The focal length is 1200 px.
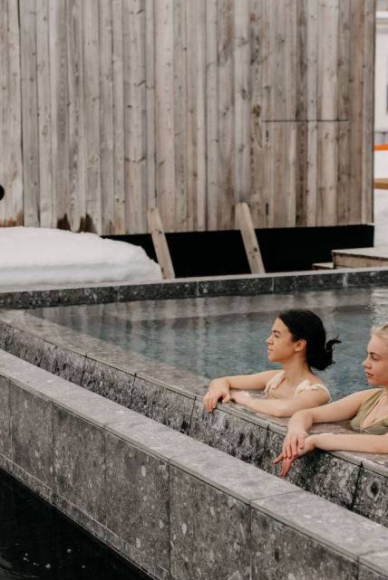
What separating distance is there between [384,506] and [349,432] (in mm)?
513

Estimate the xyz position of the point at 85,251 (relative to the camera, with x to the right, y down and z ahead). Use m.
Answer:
(-0.94, -0.34, 10.43)

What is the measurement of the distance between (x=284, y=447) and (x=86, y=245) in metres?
6.55

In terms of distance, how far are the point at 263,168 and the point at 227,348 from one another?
16.9 ft

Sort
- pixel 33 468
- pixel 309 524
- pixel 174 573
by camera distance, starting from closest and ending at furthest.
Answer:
pixel 309 524
pixel 174 573
pixel 33 468

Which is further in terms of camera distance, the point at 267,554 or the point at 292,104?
the point at 292,104

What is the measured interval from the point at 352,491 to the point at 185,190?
7.47m

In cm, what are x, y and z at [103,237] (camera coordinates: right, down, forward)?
(-84, -49, 1116)

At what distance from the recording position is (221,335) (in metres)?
7.17

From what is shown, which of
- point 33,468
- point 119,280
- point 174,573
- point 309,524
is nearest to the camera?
point 309,524

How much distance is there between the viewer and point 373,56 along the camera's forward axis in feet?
39.0

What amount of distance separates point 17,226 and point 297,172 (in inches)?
110

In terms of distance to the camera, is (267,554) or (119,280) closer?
(267,554)

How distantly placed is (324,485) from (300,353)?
79cm

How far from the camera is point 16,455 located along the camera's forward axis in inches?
228

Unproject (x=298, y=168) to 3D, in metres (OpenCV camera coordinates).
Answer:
(1.02, -1.19, 11.72)

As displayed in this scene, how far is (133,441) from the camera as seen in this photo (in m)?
4.49

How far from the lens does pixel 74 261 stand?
10268mm

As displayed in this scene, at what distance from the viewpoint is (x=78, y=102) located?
1096cm

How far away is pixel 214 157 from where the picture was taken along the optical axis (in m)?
11.4

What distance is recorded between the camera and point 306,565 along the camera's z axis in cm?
342

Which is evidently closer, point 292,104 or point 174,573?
point 174,573

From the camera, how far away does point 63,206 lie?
11.0m
